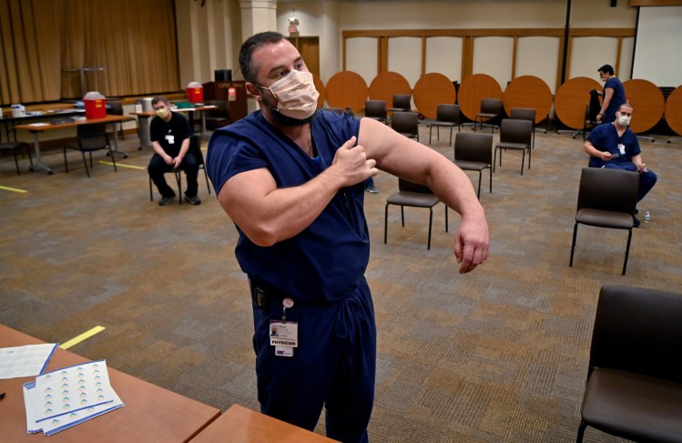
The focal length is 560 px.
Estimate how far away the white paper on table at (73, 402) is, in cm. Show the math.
Endpoints: (25, 413), (109, 379)
Physical span ~ 25.6 cm
Span in the image = sqrt((109 - 25)**2 + (413 - 379)**2) = 91 px
Distance = focal length * physical span / span in the image = 560 * 25.6 / 91 = 157.5 cm
